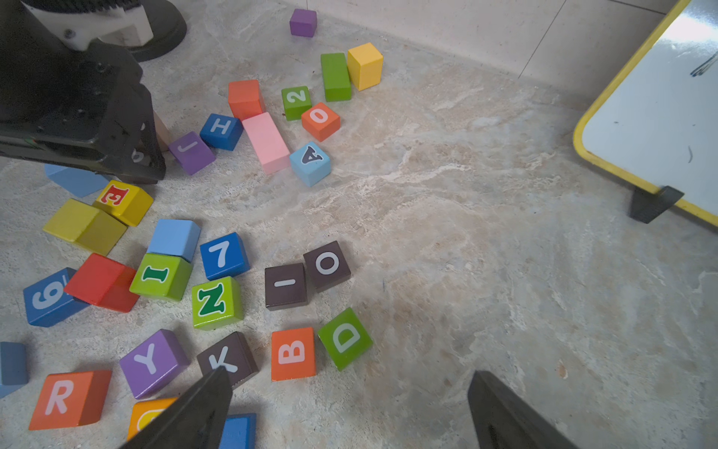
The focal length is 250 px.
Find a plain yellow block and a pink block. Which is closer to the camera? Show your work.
Plain yellow block: pixel (78, 223), depth ≈ 19.6 cm
Pink block: pixel (267, 142), depth ≈ 25.3 cm
Depths: 19.6 < 25.3
Closer: plain yellow block
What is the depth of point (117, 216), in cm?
21.5
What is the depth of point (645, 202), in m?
0.23
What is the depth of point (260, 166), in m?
0.26
